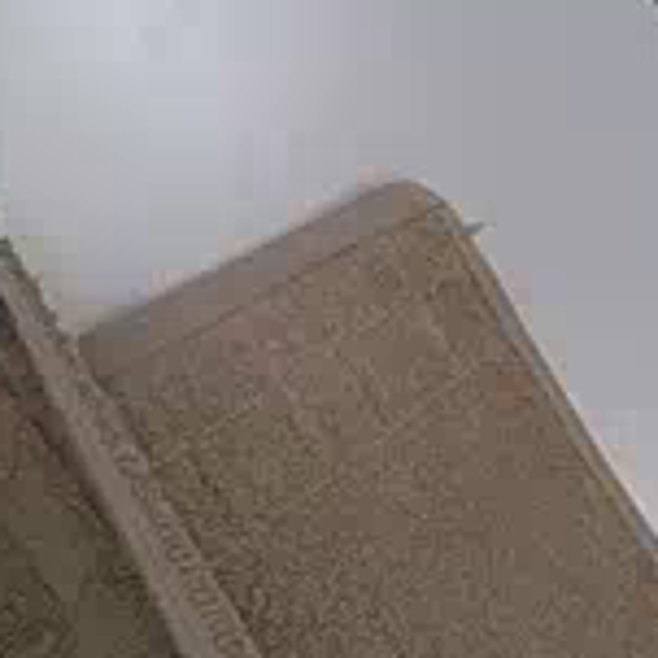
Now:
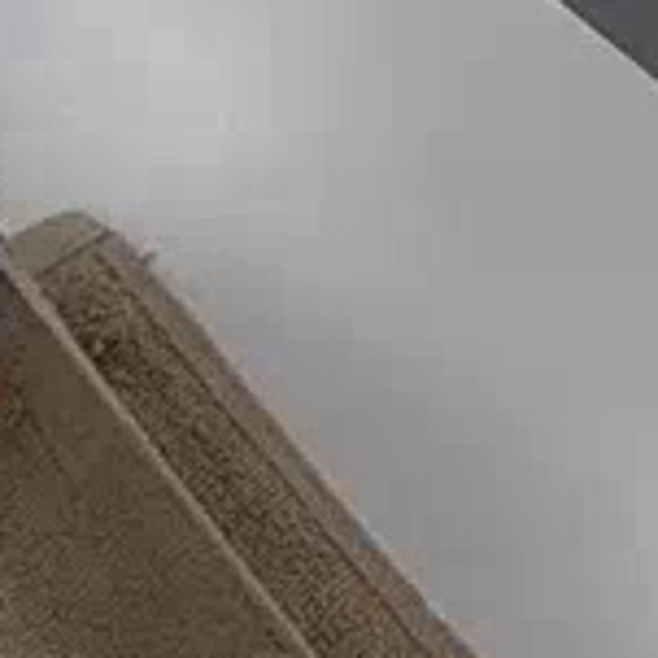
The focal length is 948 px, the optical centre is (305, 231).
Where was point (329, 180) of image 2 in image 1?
[568, 196]
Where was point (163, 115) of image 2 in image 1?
[455, 124]
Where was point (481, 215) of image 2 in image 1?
out of view
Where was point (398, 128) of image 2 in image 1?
[613, 162]
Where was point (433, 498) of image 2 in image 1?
[644, 451]
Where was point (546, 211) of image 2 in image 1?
out of view
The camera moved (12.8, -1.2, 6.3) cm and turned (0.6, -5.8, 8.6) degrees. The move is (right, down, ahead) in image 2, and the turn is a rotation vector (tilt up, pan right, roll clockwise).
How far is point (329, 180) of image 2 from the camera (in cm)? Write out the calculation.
Same point in image 1: (568, 196)
Lens distortion: small
With the camera's turn undone = (568, 196) rotated by (-0.6, 5.8, -8.6) degrees = (666, 157)
Shift in x = 666 - 329 = 337 px
Pixels from centre = 666 - 305 = 361 px
Depth = (focal length * move right - pixels from centre * move ahead) / shift = (948 * 12.8 - 361 * 6.3) / 337 = (12134.4 - 2274.3) / 337 = 9860.1 / 337 = 29.3 cm
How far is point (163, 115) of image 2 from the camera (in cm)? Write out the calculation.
Same point in image 1: (455, 124)
Lens distortion: small
With the camera's turn undone = (455, 124) rotated by (-0.6, 5.8, -8.6) degrees = (537, 103)
Shift in x = 537 - 163 = 374 px
Pixels from centre = 537 - 305 = 232 px
Depth = (focal length * move right - pixels from centre * move ahead) / shift = (948 * 12.8 - 232 * 6.3) / 374 = (12134.4 - 1461.6) / 374 = 10672.8 / 374 = 28.5 cm
